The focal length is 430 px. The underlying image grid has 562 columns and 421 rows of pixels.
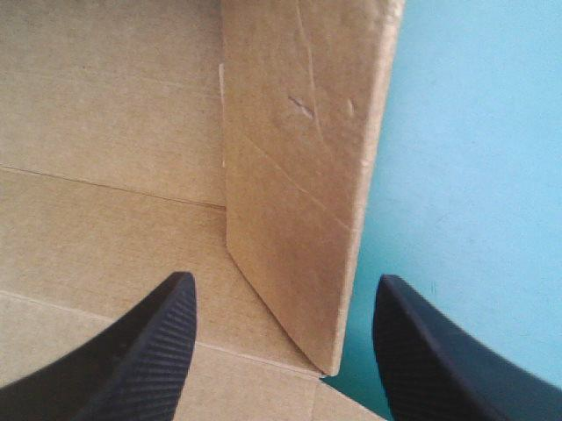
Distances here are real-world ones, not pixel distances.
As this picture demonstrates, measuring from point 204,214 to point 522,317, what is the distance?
20.9cm

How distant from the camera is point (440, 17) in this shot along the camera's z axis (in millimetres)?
285

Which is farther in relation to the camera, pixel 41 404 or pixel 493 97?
pixel 493 97

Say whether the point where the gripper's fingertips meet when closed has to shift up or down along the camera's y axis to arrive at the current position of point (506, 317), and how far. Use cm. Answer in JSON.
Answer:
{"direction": "down", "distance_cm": 4.4}

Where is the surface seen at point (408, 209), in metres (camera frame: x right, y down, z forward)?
(0.082, 0.012, 0.278)

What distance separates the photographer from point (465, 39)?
281mm

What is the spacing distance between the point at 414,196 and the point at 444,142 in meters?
0.039

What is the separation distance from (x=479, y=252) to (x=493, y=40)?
0.134m

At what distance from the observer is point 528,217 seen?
0.865 feet

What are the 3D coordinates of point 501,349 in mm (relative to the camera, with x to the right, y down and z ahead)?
(132, 95, 260)

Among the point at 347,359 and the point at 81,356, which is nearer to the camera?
the point at 81,356

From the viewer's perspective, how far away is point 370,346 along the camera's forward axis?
27.5cm

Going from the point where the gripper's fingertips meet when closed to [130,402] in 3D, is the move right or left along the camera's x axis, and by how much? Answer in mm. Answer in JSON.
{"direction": "left", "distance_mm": 27}

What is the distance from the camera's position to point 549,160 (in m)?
0.264

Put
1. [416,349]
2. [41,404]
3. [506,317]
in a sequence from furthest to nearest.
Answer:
1. [506,317]
2. [416,349]
3. [41,404]

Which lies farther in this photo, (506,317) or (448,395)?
(506,317)

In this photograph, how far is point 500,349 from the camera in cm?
26.0

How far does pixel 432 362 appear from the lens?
8.2 centimetres

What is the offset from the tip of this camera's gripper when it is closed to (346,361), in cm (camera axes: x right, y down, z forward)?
(4.1, 7.7, 15.4)

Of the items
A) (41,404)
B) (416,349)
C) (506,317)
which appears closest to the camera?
(41,404)

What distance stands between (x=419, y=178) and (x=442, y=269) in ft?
0.192

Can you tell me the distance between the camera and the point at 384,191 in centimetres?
28.2

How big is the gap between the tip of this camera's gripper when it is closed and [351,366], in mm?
178

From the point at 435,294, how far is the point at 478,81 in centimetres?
13.7

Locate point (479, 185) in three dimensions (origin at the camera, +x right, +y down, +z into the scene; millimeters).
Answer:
(123, -3, 271)

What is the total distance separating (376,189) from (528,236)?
0.093 meters

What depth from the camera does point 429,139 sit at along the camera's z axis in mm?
279
